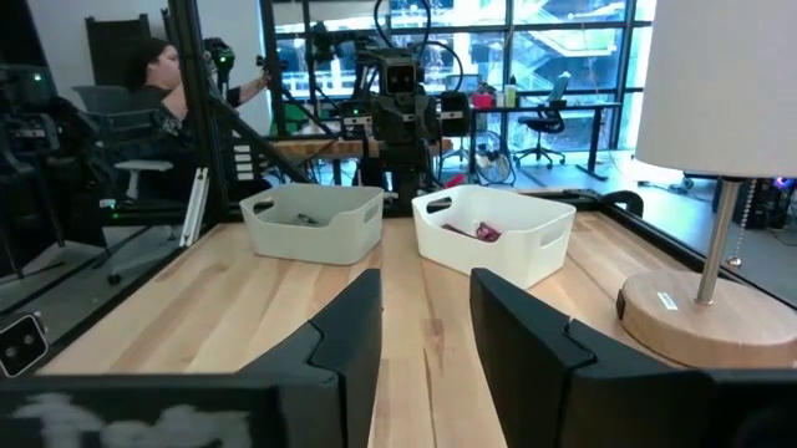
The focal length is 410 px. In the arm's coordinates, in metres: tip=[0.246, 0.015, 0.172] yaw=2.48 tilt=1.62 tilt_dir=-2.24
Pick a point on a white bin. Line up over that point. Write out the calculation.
White bin: pixel (498, 243)
Where the gripper would land: below the image
Error right in the image ≈ 0.099 m
Error up in the image ≈ 0.341 m
Image right, in the arm's axes = (cos(yaw), sin(yaw)) = (cos(2.48), sin(2.48)) = (-0.789, 0.614)
Image up, in the arm's axes = (-sin(yaw), cos(yaw)) = (-0.614, -0.789)
Move = error right × image right + error up × image up = 0.099 × (-0.789, 0.614) + 0.341 × (-0.614, -0.789) = (-0.287, -0.208) m
Goal = tip + move = (0.246, 0.015) + (-0.287, -0.208) = (-0.041, -0.193) m
Distance to move = √((-0.287)² + (-0.208)²) = 0.354 m
Lined up to begin with (within 0.02 m)? 0.354 ≥ 0.02, so no
